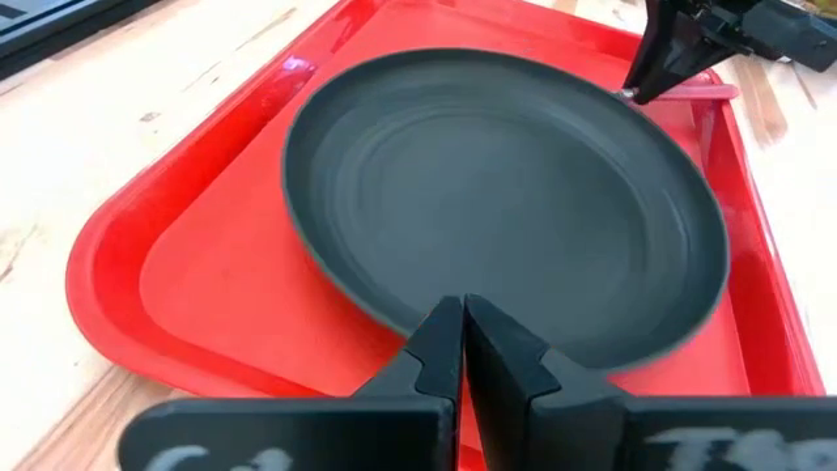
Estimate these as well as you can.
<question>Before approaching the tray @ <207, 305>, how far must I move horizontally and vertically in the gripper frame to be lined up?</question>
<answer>Left by 11.3 centimetres; down by 4.3 centimetres.</answer>
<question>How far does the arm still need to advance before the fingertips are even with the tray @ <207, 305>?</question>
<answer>8.2 centimetres.</answer>
